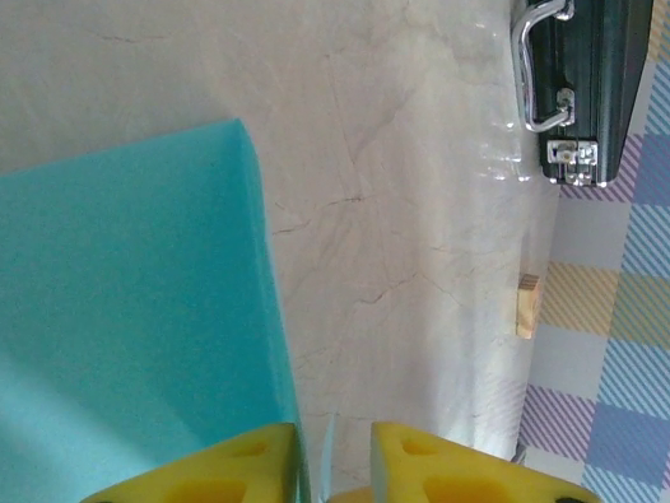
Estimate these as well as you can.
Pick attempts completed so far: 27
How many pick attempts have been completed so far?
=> 27 pick attempts
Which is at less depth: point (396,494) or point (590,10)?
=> point (396,494)
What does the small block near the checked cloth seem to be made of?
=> Wood
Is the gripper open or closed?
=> The gripper is open, with a gap between its fingers.
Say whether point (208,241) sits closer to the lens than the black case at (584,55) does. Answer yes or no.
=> Yes
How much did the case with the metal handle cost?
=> Can't tell from the photo
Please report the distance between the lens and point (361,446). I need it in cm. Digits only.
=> 24.7
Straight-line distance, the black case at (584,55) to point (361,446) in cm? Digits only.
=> 32.2
